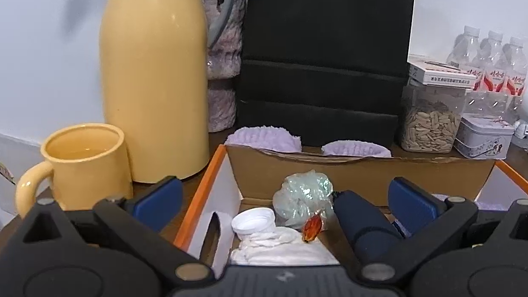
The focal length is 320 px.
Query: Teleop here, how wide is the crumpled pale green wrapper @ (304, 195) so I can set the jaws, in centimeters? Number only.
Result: 5.8
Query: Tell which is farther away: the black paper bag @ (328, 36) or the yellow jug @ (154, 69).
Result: black paper bag
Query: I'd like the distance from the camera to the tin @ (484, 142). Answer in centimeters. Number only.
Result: 47.4
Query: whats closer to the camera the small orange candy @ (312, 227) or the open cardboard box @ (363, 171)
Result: small orange candy
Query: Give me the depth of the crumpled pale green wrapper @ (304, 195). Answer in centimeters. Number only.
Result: 28.5
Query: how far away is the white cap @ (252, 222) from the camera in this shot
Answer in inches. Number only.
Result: 10.7
